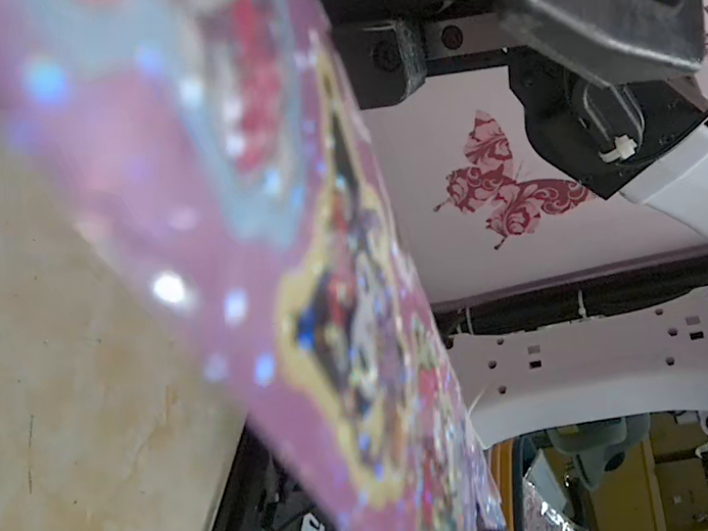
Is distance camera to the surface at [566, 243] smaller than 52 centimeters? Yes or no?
no
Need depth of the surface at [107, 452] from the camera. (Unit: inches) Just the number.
16.4
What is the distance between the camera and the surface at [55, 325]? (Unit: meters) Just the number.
0.400
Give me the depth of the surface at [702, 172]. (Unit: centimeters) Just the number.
25.6
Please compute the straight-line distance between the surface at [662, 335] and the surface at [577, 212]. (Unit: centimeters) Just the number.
38.4
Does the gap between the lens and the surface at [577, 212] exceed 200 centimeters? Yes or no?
no
